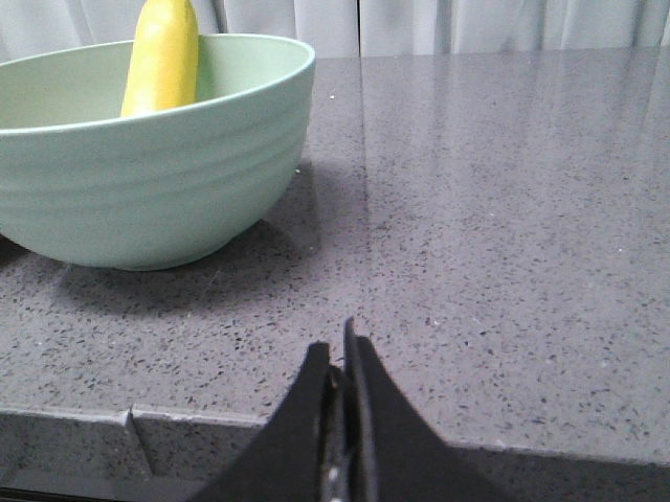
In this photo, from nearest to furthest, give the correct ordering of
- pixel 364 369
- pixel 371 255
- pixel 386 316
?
1. pixel 364 369
2. pixel 386 316
3. pixel 371 255

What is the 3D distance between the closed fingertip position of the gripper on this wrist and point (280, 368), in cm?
10.1

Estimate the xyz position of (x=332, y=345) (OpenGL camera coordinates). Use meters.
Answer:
(0.000, -0.046, -0.223)

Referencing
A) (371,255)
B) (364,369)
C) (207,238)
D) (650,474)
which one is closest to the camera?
(364,369)

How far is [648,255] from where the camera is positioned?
0.266 m

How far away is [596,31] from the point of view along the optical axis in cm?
67.4

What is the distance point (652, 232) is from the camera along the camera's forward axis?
285mm

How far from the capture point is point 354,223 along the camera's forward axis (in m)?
0.316

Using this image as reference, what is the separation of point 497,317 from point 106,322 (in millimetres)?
182

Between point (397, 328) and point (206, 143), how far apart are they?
0.374 feet

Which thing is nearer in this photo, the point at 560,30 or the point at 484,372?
the point at 484,372

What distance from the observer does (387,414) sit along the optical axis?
0.268ft

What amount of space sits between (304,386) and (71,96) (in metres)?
0.325

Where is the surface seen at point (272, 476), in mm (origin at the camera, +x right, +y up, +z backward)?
(-8, -30, -66)

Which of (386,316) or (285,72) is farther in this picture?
(285,72)

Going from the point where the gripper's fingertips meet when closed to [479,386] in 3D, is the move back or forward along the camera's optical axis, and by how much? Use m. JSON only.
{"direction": "forward", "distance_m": 0.082}

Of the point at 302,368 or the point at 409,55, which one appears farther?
the point at 409,55

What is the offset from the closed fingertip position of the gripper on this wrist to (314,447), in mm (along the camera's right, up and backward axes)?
(-5, 2, 43)

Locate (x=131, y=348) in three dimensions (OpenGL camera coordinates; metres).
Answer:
(-0.088, -0.049, -0.229)

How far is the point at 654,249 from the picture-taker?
0.887 feet

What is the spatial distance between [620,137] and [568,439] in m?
0.311

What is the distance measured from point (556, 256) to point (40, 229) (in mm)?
247

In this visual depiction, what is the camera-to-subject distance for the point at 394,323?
233mm

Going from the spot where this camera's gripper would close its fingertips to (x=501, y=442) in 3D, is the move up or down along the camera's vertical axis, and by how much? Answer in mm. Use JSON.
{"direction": "down", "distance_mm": 38}

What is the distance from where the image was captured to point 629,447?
0.172m

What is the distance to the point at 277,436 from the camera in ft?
0.251

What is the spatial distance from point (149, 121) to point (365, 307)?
0.124 m
